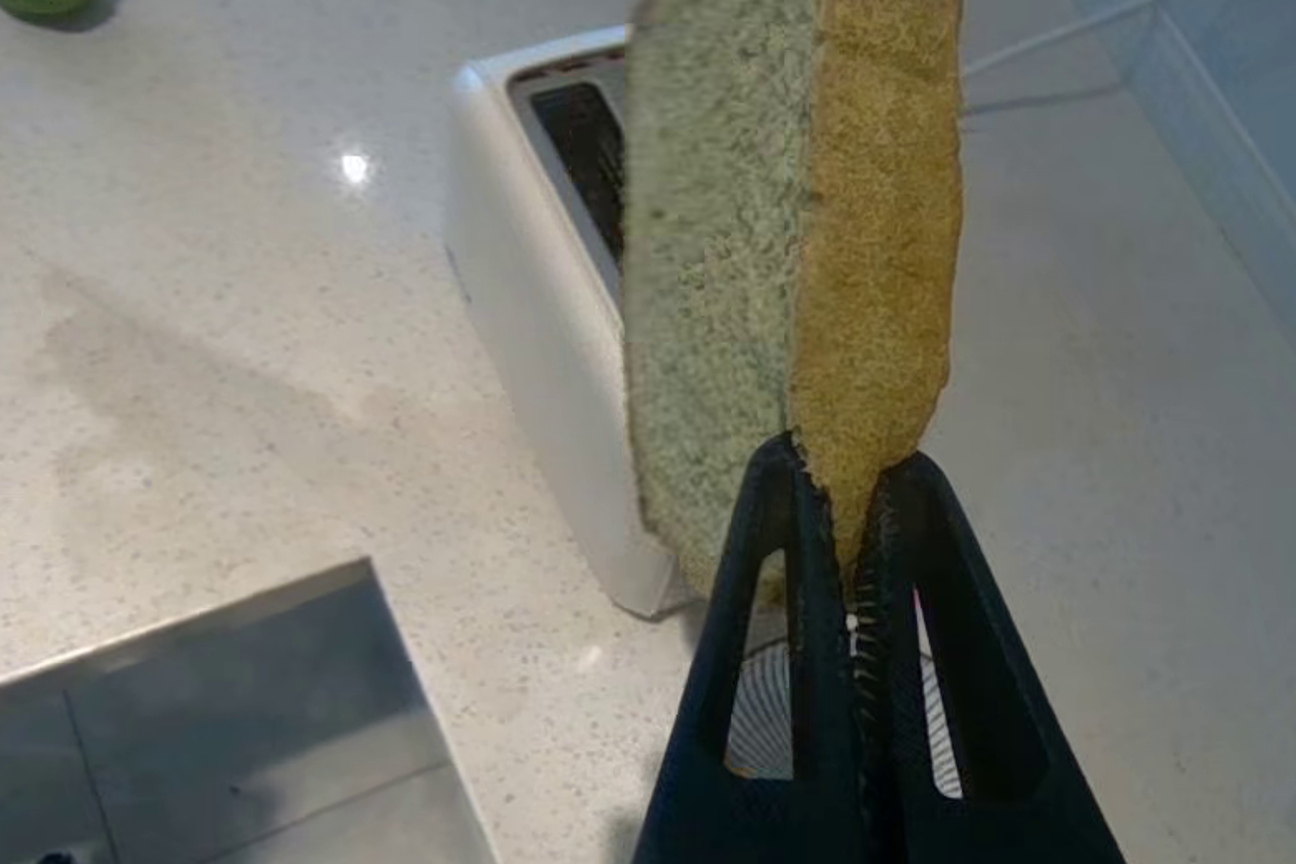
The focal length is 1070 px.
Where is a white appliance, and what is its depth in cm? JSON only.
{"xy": [535, 97], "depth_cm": 43.8}
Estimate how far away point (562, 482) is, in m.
0.511
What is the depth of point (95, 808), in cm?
118.3
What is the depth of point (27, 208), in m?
0.538
